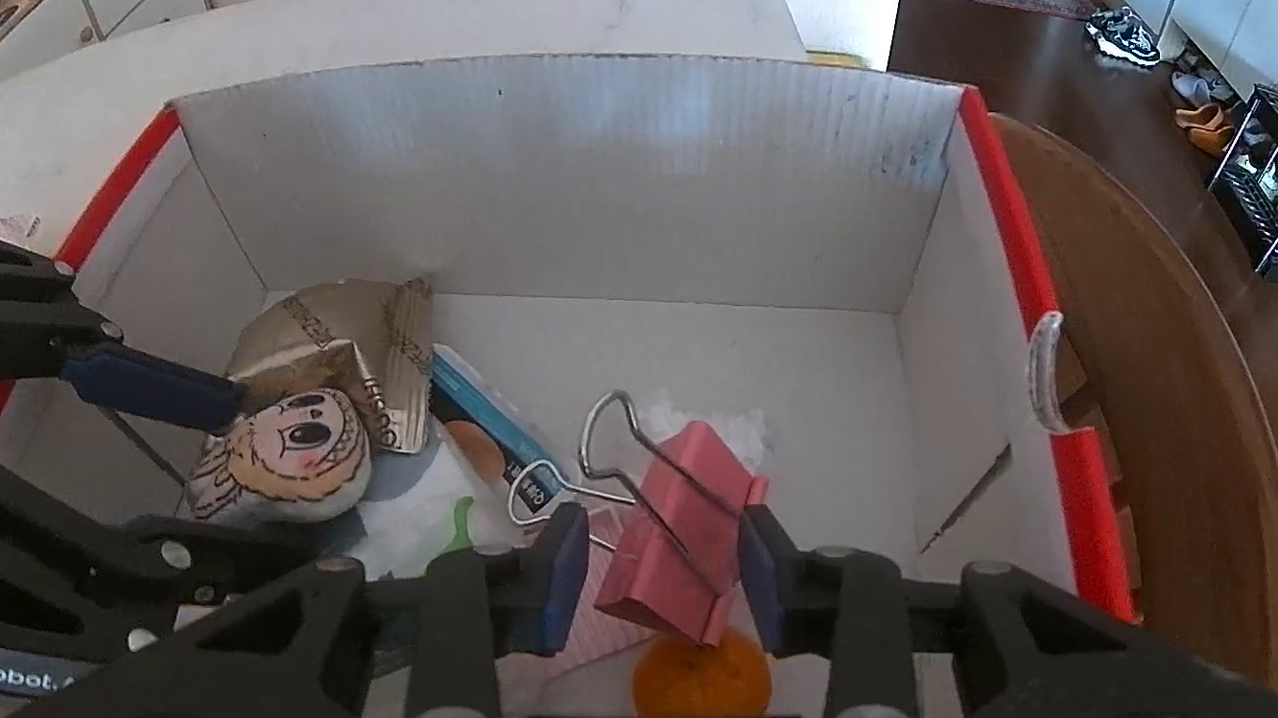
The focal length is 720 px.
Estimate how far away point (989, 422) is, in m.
0.156
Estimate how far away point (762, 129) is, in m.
0.200
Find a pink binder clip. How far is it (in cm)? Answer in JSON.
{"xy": [672, 575], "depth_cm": 15.6}
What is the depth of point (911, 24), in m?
1.836
